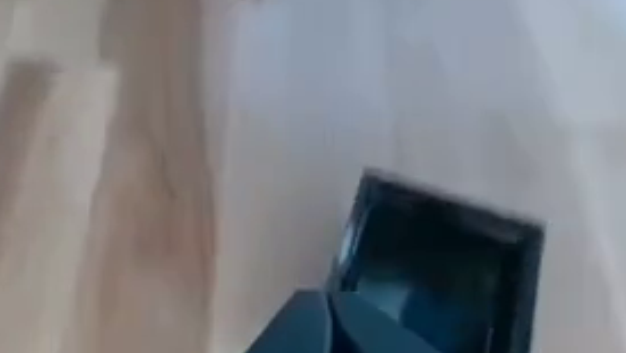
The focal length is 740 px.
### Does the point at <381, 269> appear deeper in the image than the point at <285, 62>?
no

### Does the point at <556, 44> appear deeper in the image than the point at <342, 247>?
yes

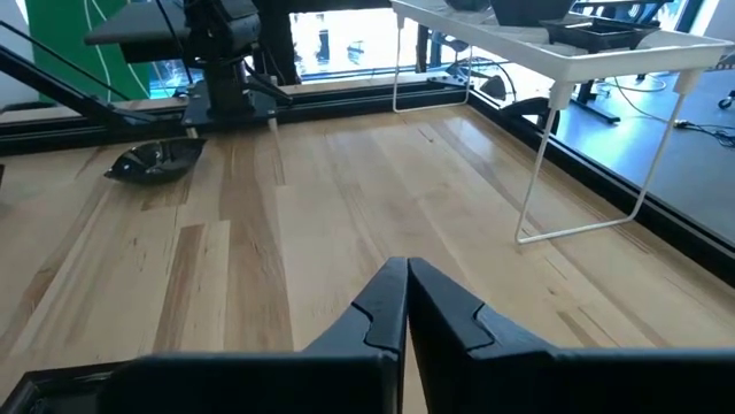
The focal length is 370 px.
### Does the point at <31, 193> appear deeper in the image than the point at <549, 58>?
yes

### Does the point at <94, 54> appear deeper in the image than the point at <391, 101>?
yes

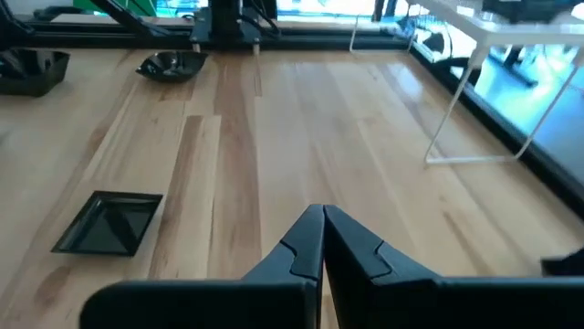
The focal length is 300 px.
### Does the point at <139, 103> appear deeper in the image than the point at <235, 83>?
no

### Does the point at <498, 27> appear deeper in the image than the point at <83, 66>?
no

